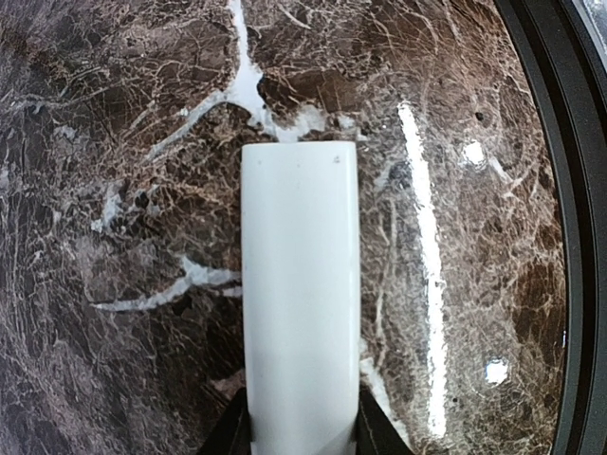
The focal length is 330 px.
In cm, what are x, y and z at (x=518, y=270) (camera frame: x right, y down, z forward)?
(7.8, 1.5, 9.5)

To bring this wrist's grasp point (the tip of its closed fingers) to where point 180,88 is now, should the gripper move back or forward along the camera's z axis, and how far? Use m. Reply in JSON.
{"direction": "forward", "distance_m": 0.018}

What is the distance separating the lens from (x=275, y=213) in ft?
0.248

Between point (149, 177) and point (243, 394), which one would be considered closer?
point (243, 394)

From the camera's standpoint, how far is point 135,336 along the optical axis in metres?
0.105

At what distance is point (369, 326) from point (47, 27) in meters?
0.223

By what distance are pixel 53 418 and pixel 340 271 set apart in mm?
152

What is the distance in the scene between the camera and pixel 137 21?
0.379 ft

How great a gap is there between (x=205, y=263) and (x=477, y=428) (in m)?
0.116

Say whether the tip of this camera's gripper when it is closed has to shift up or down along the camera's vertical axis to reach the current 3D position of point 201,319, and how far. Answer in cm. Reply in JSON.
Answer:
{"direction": "up", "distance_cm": 2.4}

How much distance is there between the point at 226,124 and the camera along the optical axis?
107 mm

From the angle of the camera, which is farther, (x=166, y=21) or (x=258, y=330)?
(x=166, y=21)

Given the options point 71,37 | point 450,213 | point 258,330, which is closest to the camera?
point 258,330

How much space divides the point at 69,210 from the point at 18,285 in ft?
0.165

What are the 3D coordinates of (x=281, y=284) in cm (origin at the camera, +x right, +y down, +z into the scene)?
(-0.3, 1.3, 7.4)

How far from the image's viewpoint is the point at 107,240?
0.108 meters

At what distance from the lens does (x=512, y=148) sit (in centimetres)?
9.8

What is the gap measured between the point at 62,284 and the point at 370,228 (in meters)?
0.123

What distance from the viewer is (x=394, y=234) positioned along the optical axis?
0.100 m

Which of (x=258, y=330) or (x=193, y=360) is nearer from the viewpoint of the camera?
(x=258, y=330)

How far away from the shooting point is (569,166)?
9.5 cm

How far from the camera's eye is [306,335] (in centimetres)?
7.3

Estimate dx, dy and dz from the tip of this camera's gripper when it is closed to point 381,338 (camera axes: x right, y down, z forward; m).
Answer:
(0.025, -0.019, 0.005)

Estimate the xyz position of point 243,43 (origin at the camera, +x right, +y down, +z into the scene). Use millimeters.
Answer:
(-20, -71, 109)

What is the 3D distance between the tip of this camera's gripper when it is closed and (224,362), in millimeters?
29

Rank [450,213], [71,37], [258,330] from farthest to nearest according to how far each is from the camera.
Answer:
[71,37] → [450,213] → [258,330]

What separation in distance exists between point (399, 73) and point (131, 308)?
129mm
